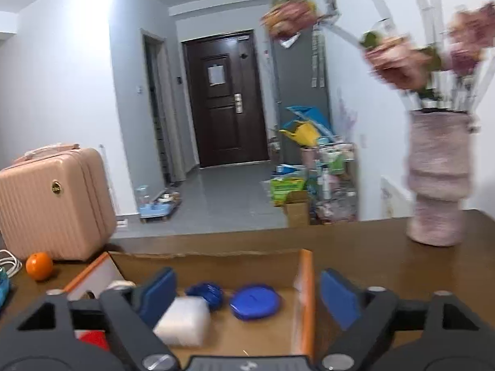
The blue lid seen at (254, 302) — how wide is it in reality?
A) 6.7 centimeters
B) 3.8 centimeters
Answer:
A
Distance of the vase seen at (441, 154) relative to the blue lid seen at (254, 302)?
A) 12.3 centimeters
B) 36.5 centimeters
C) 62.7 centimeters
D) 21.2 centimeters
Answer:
B
